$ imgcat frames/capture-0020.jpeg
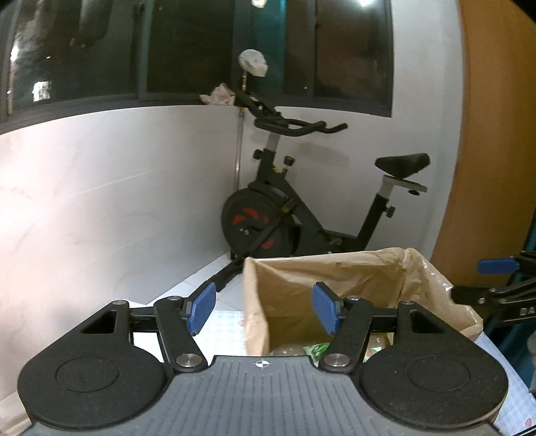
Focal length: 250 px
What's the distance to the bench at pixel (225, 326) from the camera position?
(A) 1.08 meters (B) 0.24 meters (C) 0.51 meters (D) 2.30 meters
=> (C)
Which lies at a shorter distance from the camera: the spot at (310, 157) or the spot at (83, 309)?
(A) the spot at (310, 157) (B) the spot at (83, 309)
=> (B)
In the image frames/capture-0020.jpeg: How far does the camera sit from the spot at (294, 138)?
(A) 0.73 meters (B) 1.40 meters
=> (B)
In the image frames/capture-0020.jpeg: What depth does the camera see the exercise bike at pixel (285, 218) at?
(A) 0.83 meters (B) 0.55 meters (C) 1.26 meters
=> (C)
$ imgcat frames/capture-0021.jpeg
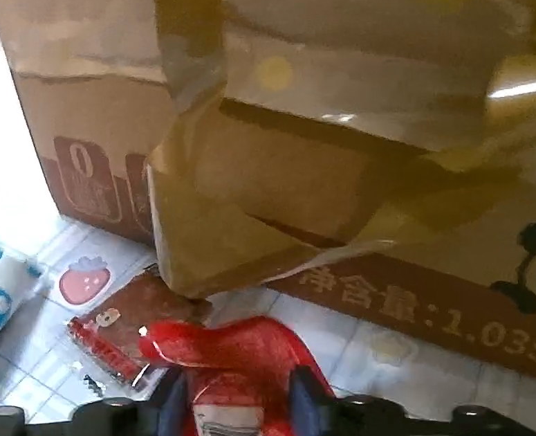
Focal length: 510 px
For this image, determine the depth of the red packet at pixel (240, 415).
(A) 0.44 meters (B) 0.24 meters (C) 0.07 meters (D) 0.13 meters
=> (D)
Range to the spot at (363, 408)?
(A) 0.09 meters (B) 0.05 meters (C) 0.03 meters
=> (A)
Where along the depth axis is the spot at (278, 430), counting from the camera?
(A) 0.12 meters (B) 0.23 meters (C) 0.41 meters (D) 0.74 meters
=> (A)
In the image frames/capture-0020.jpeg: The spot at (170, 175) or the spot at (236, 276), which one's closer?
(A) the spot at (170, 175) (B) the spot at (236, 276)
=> (A)
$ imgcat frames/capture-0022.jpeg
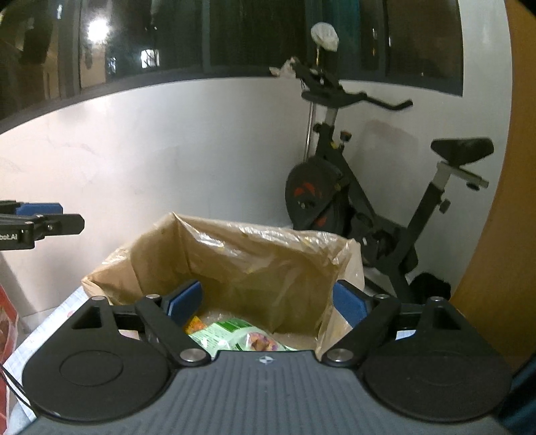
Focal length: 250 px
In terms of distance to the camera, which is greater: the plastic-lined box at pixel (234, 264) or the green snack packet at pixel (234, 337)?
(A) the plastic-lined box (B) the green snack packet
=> (A)
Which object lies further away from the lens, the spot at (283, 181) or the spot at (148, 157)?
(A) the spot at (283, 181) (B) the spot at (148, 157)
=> (A)
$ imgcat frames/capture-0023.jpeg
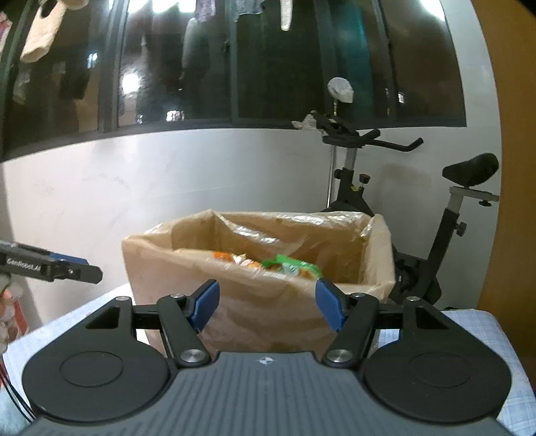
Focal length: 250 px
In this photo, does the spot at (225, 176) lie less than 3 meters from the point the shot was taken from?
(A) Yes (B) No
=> (A)
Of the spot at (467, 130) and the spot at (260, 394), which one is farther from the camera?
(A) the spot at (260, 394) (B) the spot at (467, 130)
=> (B)
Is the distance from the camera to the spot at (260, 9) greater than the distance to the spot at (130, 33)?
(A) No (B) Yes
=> (A)
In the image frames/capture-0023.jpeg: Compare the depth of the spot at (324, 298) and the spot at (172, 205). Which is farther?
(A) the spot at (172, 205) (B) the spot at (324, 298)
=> (A)
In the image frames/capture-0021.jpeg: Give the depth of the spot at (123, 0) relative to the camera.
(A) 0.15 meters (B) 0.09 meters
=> (A)
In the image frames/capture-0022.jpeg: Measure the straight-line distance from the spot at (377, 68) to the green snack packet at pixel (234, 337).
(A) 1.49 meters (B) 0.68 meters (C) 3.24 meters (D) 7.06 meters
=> (A)
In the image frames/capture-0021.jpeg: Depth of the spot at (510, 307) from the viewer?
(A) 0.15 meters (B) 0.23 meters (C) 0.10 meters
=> (A)
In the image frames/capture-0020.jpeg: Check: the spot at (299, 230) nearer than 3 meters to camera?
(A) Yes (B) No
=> (A)
